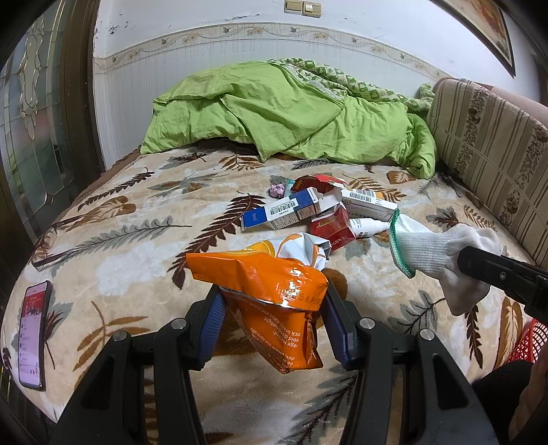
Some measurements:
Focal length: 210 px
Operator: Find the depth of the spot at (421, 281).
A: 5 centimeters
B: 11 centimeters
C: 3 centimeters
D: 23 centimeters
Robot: D
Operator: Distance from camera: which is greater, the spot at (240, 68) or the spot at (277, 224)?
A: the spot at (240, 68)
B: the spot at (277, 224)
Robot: A
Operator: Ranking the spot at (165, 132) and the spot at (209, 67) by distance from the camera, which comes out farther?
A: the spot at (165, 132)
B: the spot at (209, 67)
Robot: B
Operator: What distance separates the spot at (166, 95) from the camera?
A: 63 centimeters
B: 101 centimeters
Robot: A
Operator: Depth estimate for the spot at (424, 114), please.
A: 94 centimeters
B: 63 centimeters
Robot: B
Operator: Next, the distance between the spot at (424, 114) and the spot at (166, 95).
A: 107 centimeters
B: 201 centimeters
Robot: A
